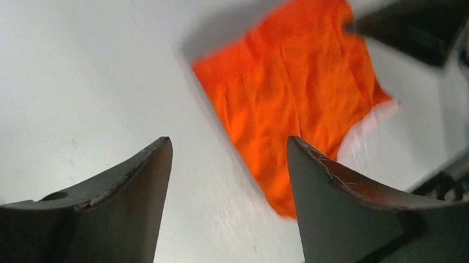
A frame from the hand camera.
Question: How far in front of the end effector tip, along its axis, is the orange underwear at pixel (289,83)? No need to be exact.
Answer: 5 in

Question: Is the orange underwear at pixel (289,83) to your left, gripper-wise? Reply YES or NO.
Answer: NO

